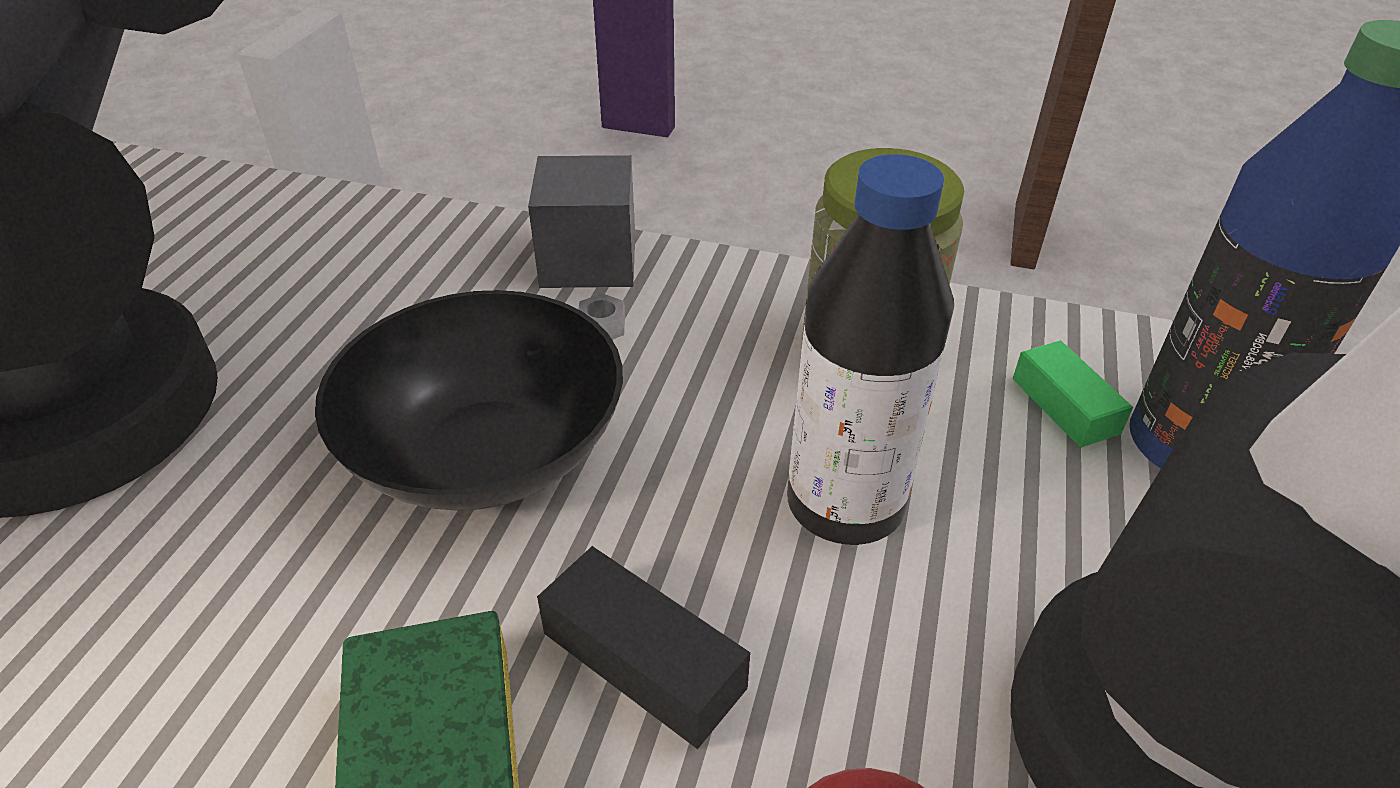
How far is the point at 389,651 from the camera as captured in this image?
0.358 metres

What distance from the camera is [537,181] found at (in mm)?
555

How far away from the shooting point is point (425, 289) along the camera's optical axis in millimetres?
573

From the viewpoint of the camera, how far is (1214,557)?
0.243m

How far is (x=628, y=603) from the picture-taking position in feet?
1.236

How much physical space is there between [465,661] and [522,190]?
1.903m

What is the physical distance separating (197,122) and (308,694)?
7.950 ft

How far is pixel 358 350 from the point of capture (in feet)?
1.535

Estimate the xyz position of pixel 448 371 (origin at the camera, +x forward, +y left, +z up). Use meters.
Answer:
(0.499, 0.133, 0.012)

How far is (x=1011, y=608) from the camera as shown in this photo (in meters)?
0.408

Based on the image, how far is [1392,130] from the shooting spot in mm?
349

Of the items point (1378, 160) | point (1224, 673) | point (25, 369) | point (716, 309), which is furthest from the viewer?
point (716, 309)

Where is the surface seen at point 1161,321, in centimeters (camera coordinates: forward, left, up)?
(55.4, -27.1, 4.3)

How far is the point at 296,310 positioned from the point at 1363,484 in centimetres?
52.2

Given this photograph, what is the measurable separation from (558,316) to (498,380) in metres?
0.048

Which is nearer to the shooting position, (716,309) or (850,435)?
(850,435)

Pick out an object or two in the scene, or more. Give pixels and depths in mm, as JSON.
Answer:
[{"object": "cube", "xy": [583, 221], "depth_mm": 543}]

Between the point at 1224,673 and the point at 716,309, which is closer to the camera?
the point at 1224,673
